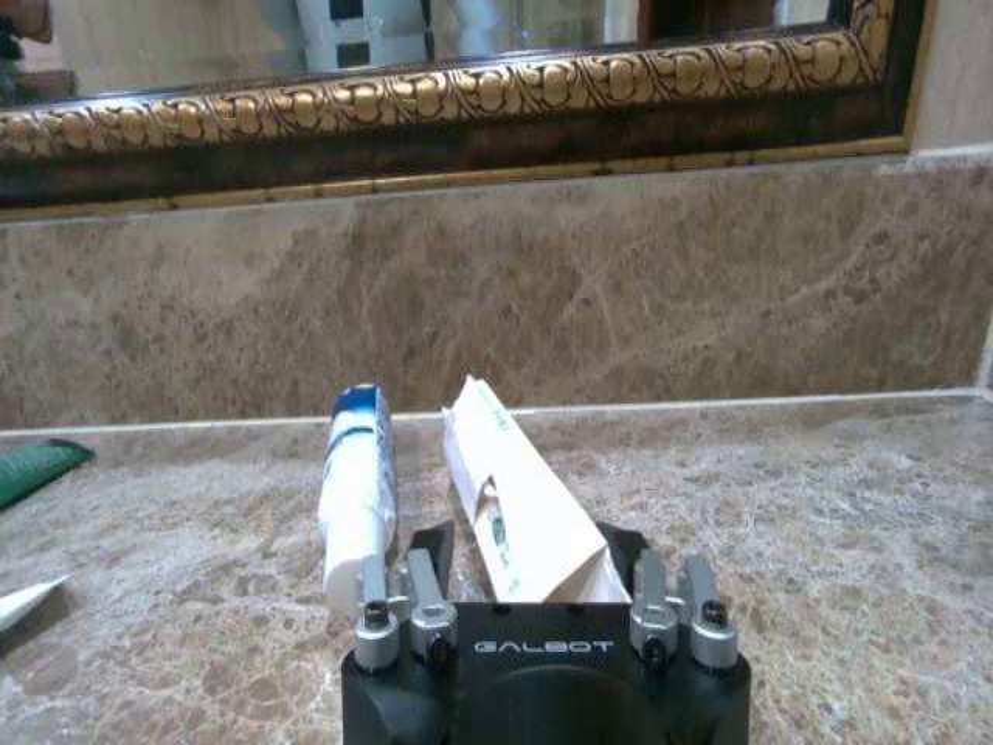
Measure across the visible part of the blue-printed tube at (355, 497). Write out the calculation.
True size ≈ 3.7 cm
Edge pixels: (320, 497), (396, 497)
Size in the image = 396 - 320 = 76 px
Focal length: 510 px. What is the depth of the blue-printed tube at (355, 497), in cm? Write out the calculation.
Depth = focal length · true size / size in the image = 510 · 3.7 / 76 = 24.8 cm
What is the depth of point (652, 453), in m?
0.32
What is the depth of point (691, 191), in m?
0.33
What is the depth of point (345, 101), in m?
0.32
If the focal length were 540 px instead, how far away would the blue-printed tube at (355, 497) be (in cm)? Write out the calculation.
Depth = focal length · true size / size in the image = 540 · 3.7 / 76 = 26.3 cm
